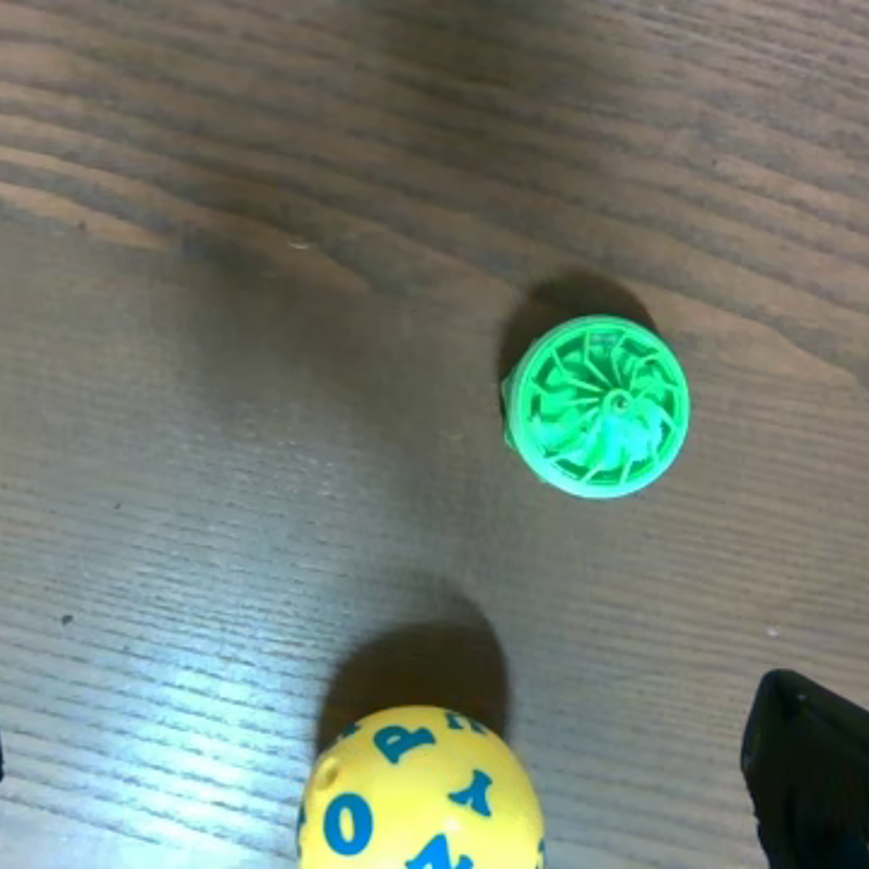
Interpolating halfway from the green round toy toward the yellow ball, is the new point to the right or left of where you started?
left
Which side edge of the image does the yellow ball fail to be nearer to than the green round toy, right or left?
right
Reading the photo as a north-up map, which of the yellow ball or the green round toy would you reach first when walking in from its southern edge?
the yellow ball
